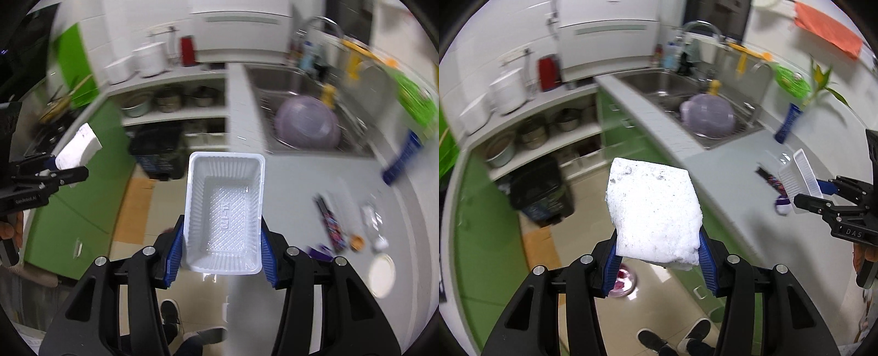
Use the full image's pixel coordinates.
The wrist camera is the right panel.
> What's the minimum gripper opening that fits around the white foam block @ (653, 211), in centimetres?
Roughly 6.1 cm.
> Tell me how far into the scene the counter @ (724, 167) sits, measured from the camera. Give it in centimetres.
41.9 cm.
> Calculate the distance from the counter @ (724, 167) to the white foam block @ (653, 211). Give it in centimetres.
Around 36.8 cm, point to point.
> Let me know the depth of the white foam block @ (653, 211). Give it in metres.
The camera is 0.101 m from the white foam block @ (653, 211).
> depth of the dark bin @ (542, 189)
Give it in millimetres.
The dark bin @ (542, 189) sits about 830 mm away.
